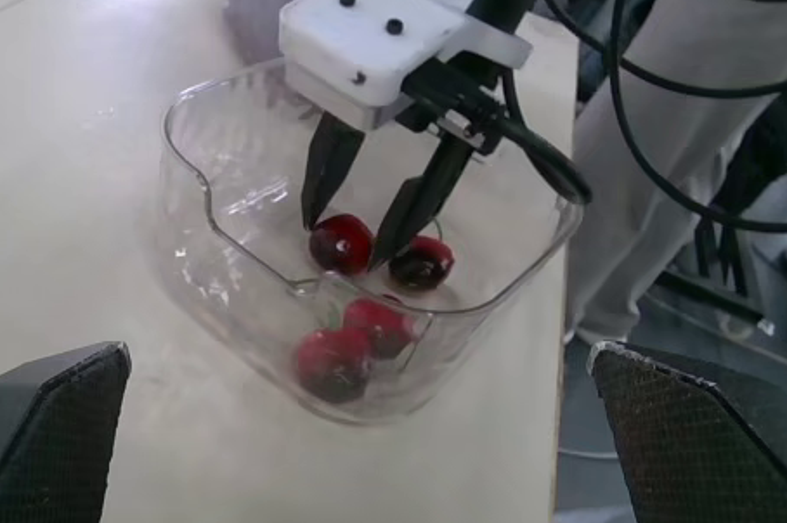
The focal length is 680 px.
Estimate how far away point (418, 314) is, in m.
0.261
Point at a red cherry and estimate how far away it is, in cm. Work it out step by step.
Location: (342, 239)
Edge pixels: (309, 245), (371, 245)
Size in the image = 371 − 309 = 62 px
Real size ≈ 3.0 cm
Distance = focal length × real size ÷ size in the image = 680 × 3.0 ÷ 62 = 32.9 cm
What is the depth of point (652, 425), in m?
0.086
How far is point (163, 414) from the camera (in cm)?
25.5
